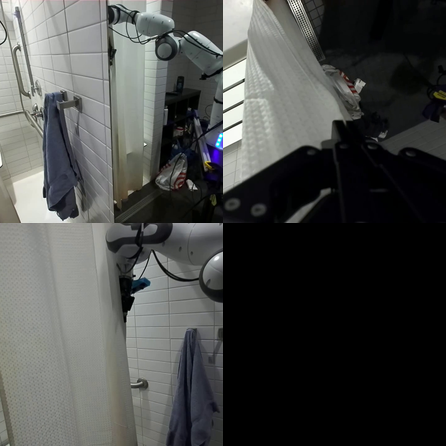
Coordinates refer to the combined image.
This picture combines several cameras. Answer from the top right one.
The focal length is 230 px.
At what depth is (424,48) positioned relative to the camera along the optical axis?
1778mm

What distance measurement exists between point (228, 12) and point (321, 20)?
571 mm

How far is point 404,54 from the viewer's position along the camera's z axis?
175.5cm

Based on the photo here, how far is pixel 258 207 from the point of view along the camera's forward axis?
8.1cm

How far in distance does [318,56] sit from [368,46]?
1.166 ft

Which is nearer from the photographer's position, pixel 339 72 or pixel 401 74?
pixel 339 72

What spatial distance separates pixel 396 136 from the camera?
2.182 m

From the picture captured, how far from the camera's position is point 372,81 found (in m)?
1.795

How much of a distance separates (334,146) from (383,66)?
1.702 meters

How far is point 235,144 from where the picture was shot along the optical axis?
1.215 metres

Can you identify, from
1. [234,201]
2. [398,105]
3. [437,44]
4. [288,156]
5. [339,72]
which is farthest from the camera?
[398,105]

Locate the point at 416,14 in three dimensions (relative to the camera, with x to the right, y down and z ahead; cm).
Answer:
(54.3, -65.3, 161.0)

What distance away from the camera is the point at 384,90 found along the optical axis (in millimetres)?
1872

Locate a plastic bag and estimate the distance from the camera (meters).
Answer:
[347,92], 1.527 meters

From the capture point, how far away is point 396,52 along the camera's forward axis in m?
1.722

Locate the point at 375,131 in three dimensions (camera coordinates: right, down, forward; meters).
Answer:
(0.335, 0.169, 1.954)

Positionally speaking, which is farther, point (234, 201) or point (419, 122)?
point (419, 122)

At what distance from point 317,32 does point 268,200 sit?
1503 mm
